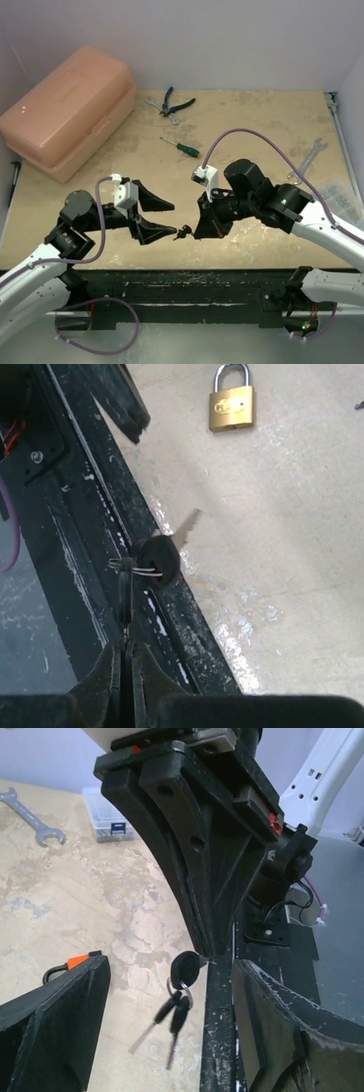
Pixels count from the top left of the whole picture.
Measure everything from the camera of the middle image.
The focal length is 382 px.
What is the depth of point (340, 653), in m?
0.282
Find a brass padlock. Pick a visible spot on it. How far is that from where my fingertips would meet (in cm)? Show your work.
Where the fingertips would meet: pixel (128, 633), depth ≈ 14.8 cm
Brass padlock: pixel (232, 403), depth ≈ 31.4 cm
Forward = object depth - fingertip depth = 31.4 - 14.8 = 16.6 cm
Right of the fingertips ≈ 8.4 cm
Down from the fingertips ≈ -16.1 cm
Straight-line distance = √(forward² + right² + down²) = √(16.6² + 8.4² + (-16.1)²) = 24.6 cm
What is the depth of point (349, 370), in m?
0.282
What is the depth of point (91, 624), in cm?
38.1
